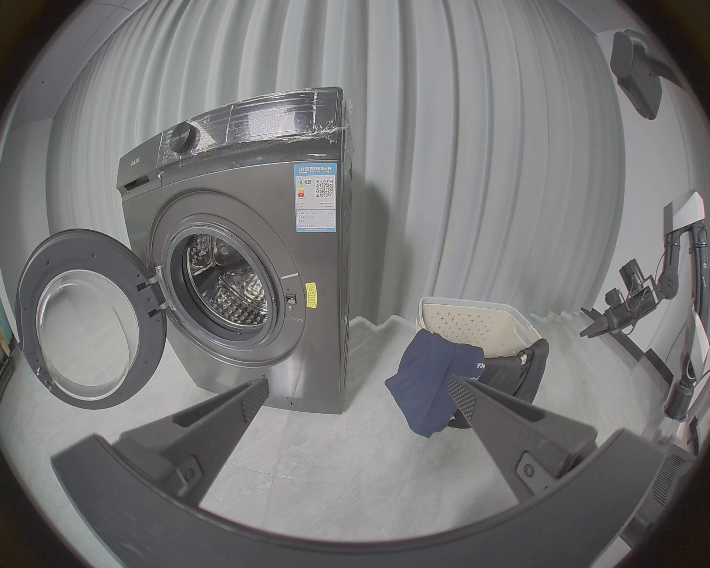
1. Taking depth into account, what's the distance between the spot at pixel x=483, y=192 and the spot at pixel x=281, y=252, in millimetres? Number only.
887
2. Give me the range from the camera to the spot at pixel x=325, y=314. [millimetres] Number only.
378
3. camera to the spot at pixel x=362, y=457 distance pls
[millimetres] Number only.
448
4. Next: the spot at pixel x=403, y=294 or the spot at pixel x=483, y=192, which is closer to the camera?
spot at pixel x=483, y=192
